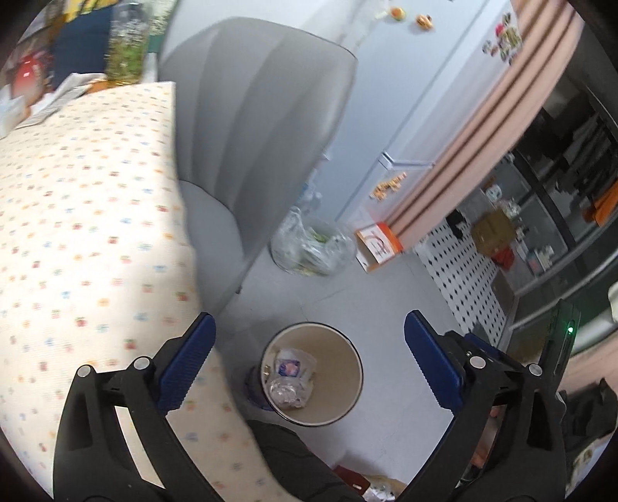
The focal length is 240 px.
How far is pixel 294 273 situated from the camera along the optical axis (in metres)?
1.077

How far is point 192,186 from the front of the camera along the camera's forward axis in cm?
57.8

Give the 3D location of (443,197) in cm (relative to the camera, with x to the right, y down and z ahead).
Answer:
(69.7, -25.7, 106.5)

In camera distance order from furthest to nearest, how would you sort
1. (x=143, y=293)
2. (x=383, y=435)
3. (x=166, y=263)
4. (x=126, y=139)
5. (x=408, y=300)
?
(x=408, y=300) → (x=383, y=435) → (x=126, y=139) → (x=166, y=263) → (x=143, y=293)

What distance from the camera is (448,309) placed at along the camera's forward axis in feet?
4.463

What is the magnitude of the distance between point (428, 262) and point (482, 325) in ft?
2.445

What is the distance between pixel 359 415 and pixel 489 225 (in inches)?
90.95

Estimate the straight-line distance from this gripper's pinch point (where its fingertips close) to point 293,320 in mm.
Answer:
863

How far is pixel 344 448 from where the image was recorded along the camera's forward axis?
2.306 ft

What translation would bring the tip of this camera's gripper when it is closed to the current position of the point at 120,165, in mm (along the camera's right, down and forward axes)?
(-203, -124, 54)

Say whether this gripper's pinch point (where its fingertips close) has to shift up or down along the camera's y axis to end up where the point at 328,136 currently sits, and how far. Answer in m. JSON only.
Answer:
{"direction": "up", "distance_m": 0.214}

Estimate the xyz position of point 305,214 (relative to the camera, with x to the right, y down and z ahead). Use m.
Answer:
(-0.014, -0.149, 1.057)

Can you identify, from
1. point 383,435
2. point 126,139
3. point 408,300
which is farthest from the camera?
point 408,300

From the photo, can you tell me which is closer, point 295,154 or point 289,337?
point 295,154

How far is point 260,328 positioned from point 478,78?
1337mm

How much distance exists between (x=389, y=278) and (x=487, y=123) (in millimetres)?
994

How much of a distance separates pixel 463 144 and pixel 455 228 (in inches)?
53.74

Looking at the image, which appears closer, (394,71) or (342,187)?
(394,71)

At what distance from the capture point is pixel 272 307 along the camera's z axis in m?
0.945

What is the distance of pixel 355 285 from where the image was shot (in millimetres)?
1173

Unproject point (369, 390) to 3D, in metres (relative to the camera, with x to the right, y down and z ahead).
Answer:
(0.266, 0.634, 0.889)

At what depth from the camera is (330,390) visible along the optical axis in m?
0.568

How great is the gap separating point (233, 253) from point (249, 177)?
0.173m

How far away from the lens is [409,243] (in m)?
1.330

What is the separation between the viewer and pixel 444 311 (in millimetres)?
1340

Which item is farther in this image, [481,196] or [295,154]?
[481,196]

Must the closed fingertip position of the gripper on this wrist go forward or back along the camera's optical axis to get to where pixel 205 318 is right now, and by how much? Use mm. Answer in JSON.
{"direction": "back", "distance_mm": 31}
